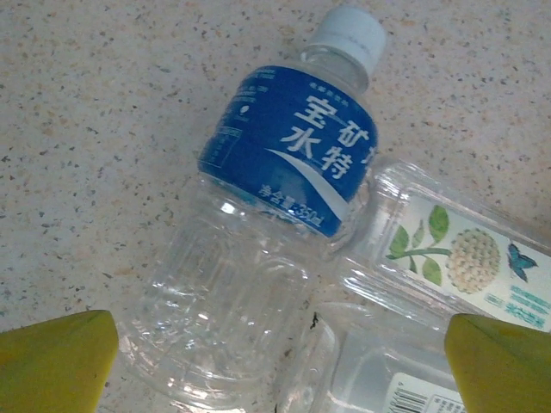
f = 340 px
With respect to the leaf label at (456, 259), the blue label at (275, 172) is positioned to the left in the frame.
In this shot, the vertical image direction of the leaf label at (456, 259) with respect to the blue label at (275, 172) is down.
